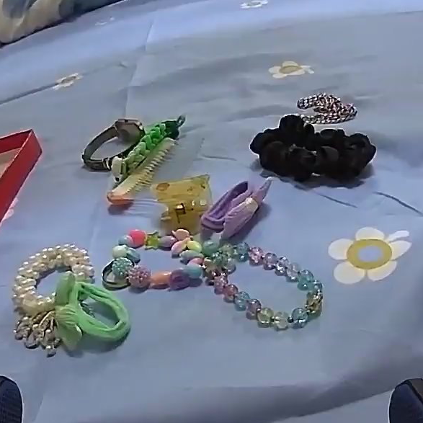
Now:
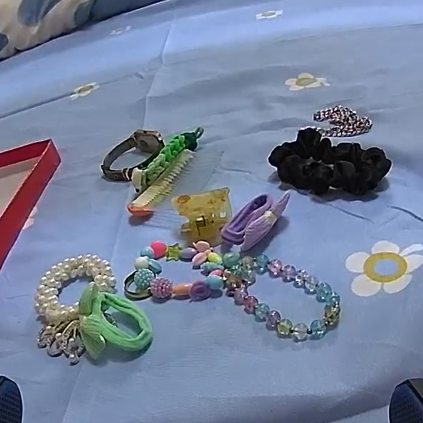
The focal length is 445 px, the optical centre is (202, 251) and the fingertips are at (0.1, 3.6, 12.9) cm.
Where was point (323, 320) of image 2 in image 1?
[305, 308]
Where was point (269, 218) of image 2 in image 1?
[250, 205]
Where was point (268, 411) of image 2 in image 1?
[248, 402]
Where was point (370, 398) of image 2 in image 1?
[353, 388]
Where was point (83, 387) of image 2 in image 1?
[60, 379]
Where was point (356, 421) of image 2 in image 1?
[339, 412]
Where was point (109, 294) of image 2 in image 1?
[86, 284]
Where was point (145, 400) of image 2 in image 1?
[122, 391]
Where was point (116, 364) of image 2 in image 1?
[92, 355]
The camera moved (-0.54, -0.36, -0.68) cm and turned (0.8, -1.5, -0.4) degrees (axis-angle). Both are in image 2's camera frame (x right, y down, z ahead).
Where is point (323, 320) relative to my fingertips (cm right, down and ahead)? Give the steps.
Same point in image 1: (305, 308)
Lens distortion: small
Without the rotation = (305, 308) rotated by (-0.8, 1.5, 0.4) degrees = (317, 315)
Parallax in x = 317 - 323 = -6 px, too small to triangulate
Depth: about 22.3 cm
Right of the camera: about 6.3 cm
Down from the camera: about 3.6 cm
Offset = (right, down, depth) - fingertips = (6.3, 3.6, 22.3) - (0.1, 3.6, 12.9) = (6.2, 0.0, 9.4) cm
Between the fingers? no
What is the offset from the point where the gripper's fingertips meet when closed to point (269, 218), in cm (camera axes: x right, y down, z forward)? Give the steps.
Same point in image 1: (250, 205)
Lens distortion: small
Without the rotation = (250, 205) rotated by (-0.8, 1.5, 0.4) degrees = (262, 212)
Parallax in x = 262 - 269 = -7 px, too small to triangulate
Depth: about 28.2 cm
Right of the camera = (x - centre x) * depth / focal length = (269 - 202) * 28.2 / 445 = 4.2 cm
Down from the camera = (y - centre y) * depth / focal length = (218 - 251) * 28.2 / 445 = -2.1 cm
Offset = (right, down, depth) - fingertips = (4.2, -2.1, 28.2) - (0.1, 3.6, 12.9) = (4.1, -5.7, 15.3) cm
Between the fingers? no
